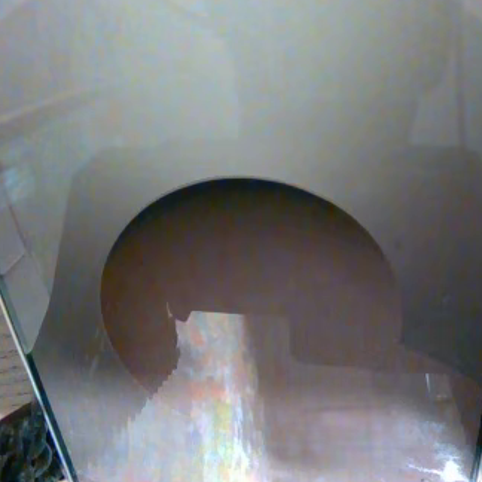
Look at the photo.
The phone is at a depth of 71 mm.
